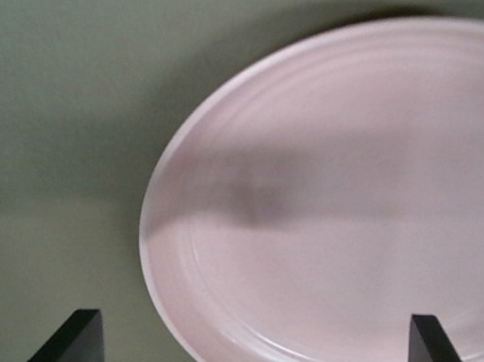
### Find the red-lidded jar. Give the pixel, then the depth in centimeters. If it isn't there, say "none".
none

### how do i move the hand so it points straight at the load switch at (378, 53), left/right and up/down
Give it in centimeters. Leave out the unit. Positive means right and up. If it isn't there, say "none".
none

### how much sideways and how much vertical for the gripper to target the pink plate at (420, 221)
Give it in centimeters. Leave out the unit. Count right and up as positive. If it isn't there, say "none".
(6.3, 2.7)

